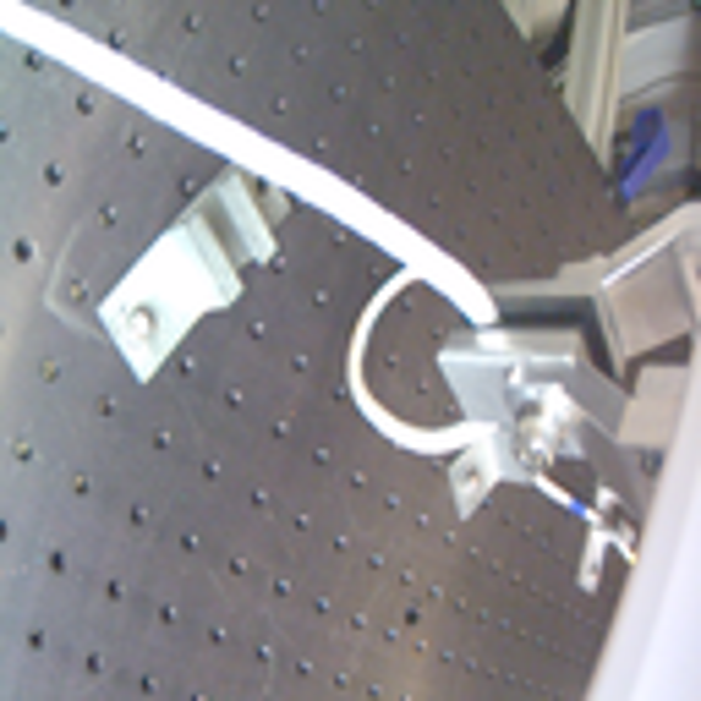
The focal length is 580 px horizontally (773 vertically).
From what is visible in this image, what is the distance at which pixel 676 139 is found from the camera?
601 millimetres

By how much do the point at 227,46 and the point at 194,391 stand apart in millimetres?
114

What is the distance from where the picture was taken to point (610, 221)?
0.439m

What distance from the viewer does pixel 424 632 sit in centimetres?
30.9

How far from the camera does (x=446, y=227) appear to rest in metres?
0.321

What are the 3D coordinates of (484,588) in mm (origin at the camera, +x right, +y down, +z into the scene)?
(84, 107, 339)

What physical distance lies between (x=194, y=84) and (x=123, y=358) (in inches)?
3.59

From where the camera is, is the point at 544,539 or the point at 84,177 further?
the point at 544,539

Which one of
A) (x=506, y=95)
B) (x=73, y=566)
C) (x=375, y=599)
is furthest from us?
(x=506, y=95)

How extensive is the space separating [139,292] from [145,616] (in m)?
0.097

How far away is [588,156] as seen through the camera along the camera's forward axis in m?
0.421

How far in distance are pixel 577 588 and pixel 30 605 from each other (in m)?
0.368

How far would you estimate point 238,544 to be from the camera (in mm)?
243

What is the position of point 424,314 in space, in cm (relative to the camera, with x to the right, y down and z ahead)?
(4.1, -1.6, 30.9)

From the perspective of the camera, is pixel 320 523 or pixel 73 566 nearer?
pixel 73 566

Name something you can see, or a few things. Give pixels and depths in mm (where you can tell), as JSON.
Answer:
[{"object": "cable", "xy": [303, 177]}, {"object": "grey clip", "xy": [177, 260], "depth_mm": 222}]

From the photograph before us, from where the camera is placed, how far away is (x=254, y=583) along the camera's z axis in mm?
248

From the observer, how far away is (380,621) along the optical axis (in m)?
0.290
